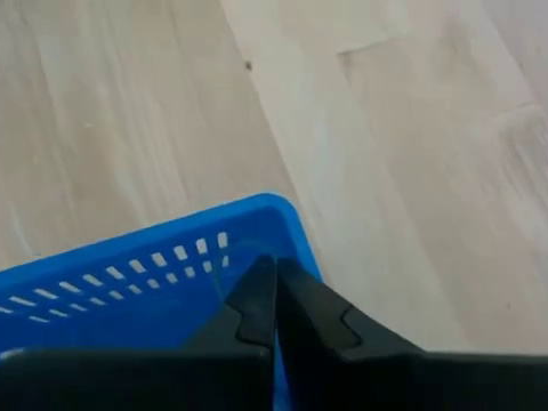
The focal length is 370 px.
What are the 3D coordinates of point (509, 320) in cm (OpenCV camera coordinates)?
(10.2, 5.0, 16.9)

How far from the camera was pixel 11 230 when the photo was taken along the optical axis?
0.146 meters

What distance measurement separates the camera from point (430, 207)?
0.178m

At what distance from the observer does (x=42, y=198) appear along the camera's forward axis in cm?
15.2

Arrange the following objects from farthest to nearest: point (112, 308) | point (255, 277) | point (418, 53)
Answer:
1. point (418, 53)
2. point (112, 308)
3. point (255, 277)

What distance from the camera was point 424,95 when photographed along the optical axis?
7.62 inches

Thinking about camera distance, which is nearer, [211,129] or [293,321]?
[293,321]

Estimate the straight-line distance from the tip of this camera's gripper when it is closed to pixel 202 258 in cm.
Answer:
3.1

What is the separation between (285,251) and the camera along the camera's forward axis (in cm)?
11.2

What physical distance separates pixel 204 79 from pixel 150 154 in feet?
0.153

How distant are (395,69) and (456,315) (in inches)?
4.83

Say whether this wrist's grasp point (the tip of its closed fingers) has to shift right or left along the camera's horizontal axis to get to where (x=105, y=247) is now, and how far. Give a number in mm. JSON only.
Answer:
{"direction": "left", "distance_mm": 47}

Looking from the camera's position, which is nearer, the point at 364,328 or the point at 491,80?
the point at 364,328

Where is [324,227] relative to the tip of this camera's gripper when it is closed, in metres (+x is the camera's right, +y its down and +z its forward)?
(0.021, -0.009, 0.058)

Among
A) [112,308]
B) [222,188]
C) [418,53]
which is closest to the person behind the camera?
[112,308]

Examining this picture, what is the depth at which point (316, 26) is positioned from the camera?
0.195 meters

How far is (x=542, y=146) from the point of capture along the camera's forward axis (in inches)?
7.71

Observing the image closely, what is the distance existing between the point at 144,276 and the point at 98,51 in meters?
0.118

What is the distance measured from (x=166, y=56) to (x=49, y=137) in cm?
6.7

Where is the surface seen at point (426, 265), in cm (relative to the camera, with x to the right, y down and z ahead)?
(6.7, 2.7, 17.0)

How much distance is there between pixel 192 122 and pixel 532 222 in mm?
167

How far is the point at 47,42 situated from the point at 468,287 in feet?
0.748

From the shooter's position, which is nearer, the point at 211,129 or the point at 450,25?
the point at 211,129

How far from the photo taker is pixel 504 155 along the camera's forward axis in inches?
7.53

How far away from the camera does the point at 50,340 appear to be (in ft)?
0.441

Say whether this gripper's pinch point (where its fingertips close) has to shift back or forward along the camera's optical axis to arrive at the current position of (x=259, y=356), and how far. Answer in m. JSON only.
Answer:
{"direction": "back", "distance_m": 0.074}

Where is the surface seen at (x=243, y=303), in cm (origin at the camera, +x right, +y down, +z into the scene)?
(-0.6, 2.0, 7.4)
